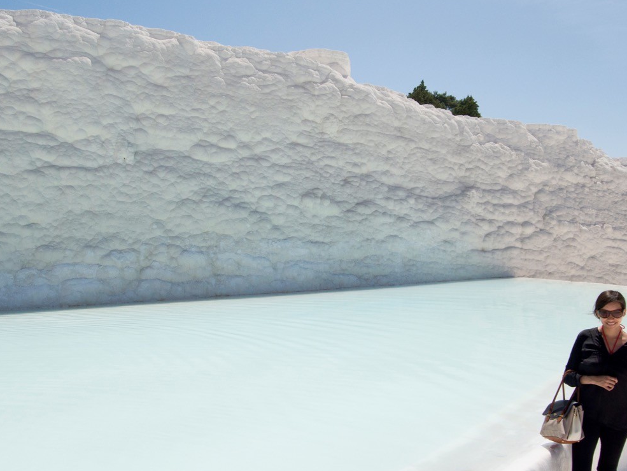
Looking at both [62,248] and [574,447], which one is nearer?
[574,447]

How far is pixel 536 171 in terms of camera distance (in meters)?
8.47

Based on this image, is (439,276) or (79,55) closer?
(79,55)

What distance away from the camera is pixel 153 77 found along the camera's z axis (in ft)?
21.1

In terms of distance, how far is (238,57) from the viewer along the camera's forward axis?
6.97 m

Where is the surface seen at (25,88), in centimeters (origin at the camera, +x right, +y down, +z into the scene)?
(-279, -143, 582)

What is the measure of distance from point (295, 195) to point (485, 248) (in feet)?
9.49

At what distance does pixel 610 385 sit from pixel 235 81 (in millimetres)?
5694

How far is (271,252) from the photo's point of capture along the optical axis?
6654mm

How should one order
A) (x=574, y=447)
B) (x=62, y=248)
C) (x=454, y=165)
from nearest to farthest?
(x=574, y=447)
(x=62, y=248)
(x=454, y=165)

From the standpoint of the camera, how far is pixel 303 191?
698 centimetres

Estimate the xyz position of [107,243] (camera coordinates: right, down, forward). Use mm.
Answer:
(-2021, 75, 5848)

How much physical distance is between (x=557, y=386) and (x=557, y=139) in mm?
6701

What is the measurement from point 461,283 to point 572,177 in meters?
2.66

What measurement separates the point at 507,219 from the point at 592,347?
6.45 m

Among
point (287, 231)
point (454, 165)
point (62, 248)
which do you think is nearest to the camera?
point (62, 248)

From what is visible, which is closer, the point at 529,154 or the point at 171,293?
the point at 171,293

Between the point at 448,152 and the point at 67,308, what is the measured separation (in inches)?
204

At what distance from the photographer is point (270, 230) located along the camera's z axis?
21.9ft

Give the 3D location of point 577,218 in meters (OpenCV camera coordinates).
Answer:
(3.80, -0.25, 8.49)

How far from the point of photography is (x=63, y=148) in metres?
5.88

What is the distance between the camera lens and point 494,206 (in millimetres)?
8181

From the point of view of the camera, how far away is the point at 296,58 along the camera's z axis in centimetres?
727
